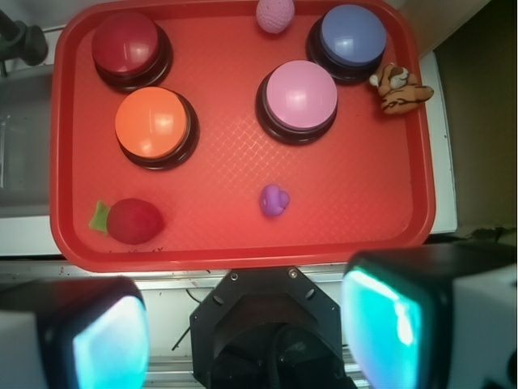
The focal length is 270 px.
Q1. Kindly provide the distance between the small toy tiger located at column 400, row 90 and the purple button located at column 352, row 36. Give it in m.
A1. Roughly 0.073 m.

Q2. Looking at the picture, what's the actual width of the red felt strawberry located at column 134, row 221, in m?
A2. Probably around 0.042 m.

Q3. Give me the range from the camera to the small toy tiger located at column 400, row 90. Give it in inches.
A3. About 10.4 in.

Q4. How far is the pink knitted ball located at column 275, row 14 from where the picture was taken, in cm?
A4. I'd estimate 26.6 cm.

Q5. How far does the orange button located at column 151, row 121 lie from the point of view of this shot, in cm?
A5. Its depth is about 25.0 cm.

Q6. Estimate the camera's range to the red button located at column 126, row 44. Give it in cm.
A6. About 25.8 cm.

